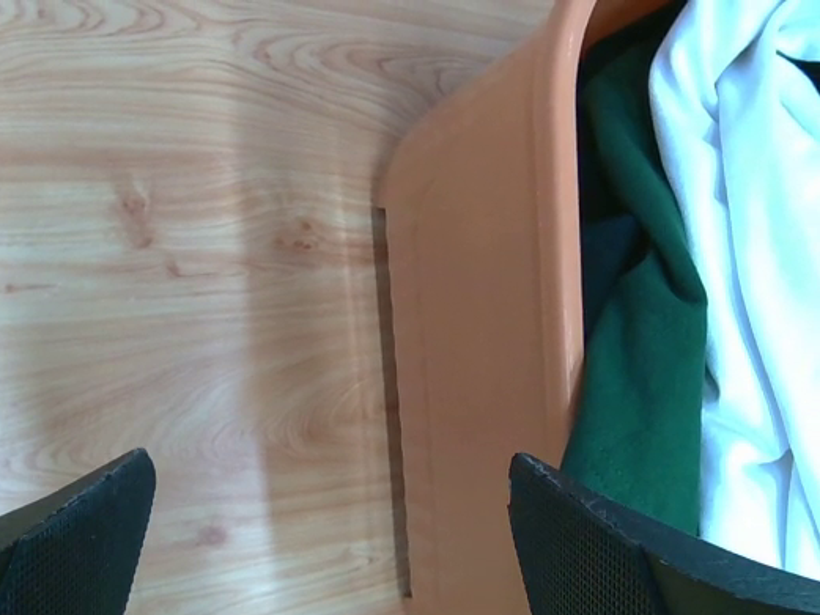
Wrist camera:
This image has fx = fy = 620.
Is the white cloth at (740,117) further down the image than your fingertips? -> no
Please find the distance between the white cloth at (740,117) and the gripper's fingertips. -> about 20.5 centimetres
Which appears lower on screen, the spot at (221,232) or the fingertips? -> the fingertips
